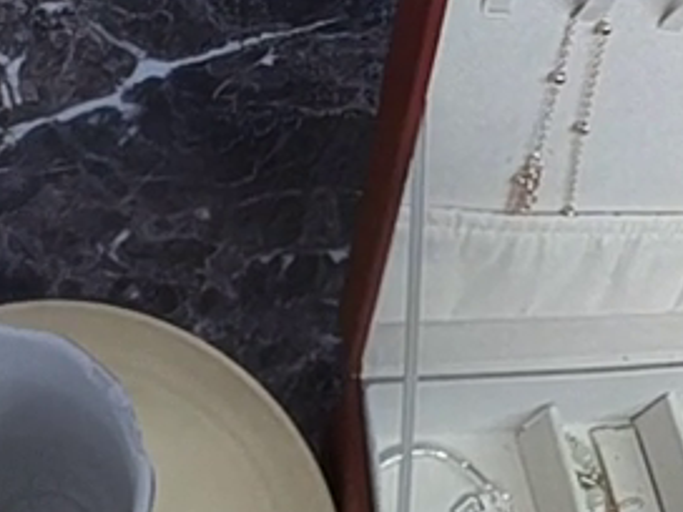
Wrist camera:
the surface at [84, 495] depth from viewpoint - 271 millimetres
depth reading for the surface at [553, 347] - 295 millimetres
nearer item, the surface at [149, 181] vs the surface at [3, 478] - The surface at [3, 478]
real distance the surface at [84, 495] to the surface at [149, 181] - 151 millimetres
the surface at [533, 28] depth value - 213 millimetres
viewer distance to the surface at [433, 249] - 267 millimetres
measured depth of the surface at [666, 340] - 304 millimetres
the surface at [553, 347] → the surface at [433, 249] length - 63 millimetres
